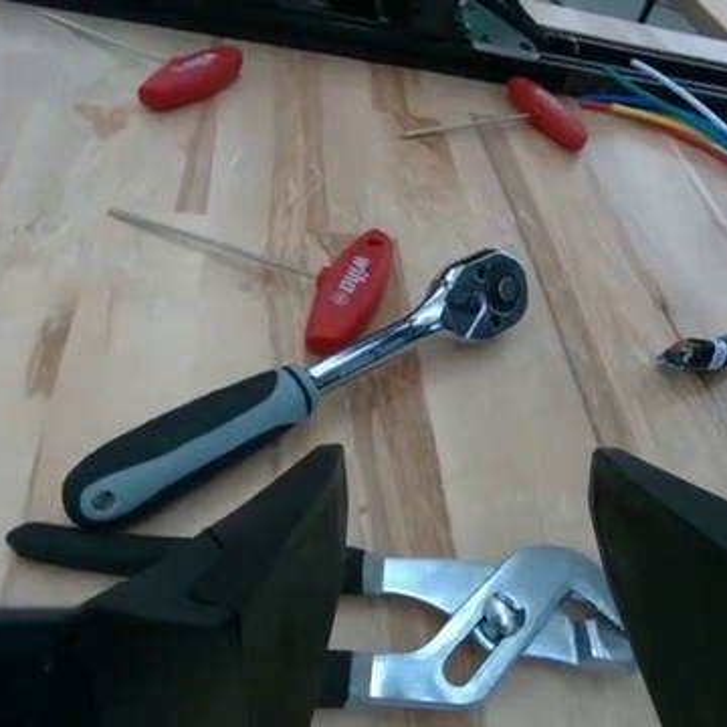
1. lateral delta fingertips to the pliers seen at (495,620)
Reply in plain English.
It's 0.014 m to the right.
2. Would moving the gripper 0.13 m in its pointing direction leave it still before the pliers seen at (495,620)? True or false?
false
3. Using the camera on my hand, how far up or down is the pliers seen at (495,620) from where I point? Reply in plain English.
Approximately 0.085 m down.
